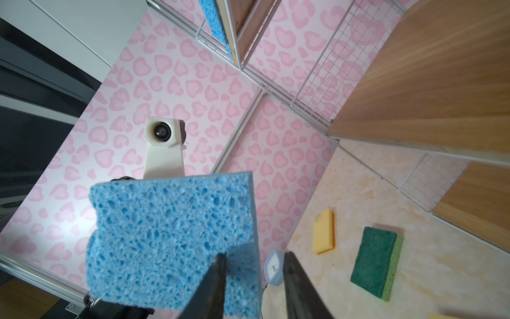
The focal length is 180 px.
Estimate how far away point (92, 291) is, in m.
0.117
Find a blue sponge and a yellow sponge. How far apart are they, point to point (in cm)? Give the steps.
Blue sponge: pixel (167, 223), depth ≈ 9.9 cm
Yellow sponge: pixel (323, 242), depth ≈ 50.7 cm
Offset across the image ≈ 30.7 cm
Depth offset = 50.7 − 9.9 = 40.8 cm
Distance = √(offset across the image² + depth offset²) = √(30.7² + 40.8²) = 51.1 cm
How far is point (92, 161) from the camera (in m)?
0.699
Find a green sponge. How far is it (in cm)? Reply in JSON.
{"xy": [372, 276], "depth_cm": 33.7}
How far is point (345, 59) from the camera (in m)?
0.485
